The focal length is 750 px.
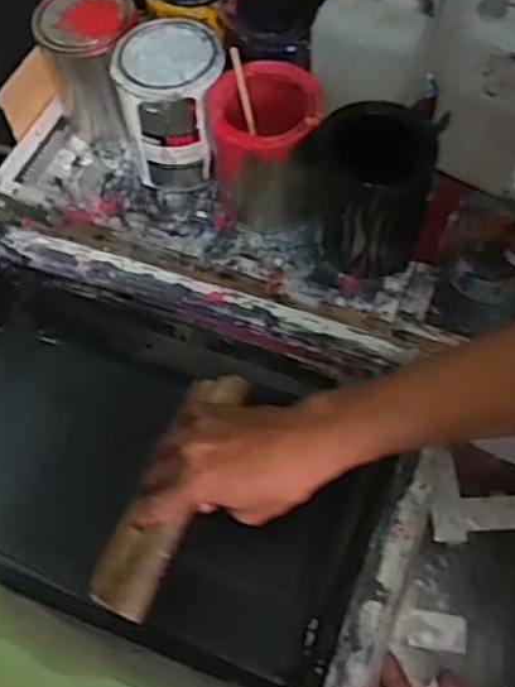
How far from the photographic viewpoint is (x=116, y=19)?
28.67 inches

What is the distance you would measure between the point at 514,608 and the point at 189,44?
573mm

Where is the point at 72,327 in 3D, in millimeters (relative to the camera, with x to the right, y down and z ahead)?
(-180, -19, 725)

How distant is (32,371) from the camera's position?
0.714 meters

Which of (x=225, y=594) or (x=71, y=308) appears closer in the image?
(x=225, y=594)

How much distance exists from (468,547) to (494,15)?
0.457 m

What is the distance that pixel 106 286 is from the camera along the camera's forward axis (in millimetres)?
707

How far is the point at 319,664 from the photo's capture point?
548 millimetres

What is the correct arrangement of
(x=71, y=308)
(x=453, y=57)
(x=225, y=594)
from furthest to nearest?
(x=71, y=308) → (x=453, y=57) → (x=225, y=594)

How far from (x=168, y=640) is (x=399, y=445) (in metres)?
0.230

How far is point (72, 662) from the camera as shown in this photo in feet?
1.884

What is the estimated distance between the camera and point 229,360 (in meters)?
0.672

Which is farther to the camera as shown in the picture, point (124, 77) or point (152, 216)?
point (152, 216)

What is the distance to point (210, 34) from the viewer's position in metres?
0.709

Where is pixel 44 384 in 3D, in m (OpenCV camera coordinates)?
(-0.201, 0.035, 0.712)

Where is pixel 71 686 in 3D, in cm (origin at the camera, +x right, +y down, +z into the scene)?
(-13.4, 24.0, 56.7)

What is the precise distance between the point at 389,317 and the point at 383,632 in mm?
302

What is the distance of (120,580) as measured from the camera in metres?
0.554

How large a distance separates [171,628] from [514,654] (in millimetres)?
262

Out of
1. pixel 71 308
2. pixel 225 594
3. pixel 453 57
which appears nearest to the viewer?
pixel 225 594

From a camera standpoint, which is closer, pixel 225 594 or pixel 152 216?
pixel 225 594

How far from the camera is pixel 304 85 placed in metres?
0.694

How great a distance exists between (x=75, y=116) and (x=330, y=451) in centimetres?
55.3
